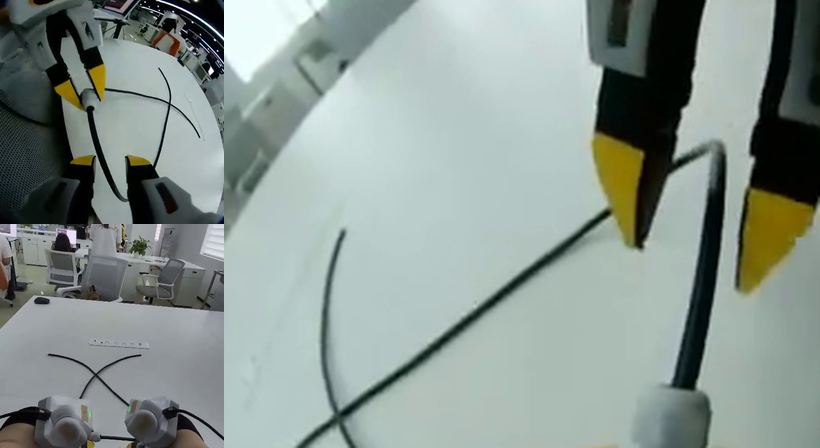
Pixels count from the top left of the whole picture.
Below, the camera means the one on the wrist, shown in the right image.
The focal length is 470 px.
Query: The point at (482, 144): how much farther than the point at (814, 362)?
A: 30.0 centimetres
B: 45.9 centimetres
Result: A
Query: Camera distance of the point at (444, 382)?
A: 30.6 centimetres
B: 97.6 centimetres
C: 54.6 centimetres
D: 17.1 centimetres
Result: A
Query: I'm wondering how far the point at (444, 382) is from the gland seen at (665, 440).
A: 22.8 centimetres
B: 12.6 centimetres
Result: A
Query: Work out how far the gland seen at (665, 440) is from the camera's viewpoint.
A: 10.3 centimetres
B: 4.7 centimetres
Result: A
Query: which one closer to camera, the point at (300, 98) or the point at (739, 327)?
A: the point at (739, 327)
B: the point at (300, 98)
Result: A
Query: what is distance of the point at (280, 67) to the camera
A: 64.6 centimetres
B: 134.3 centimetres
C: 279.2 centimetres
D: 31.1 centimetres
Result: C
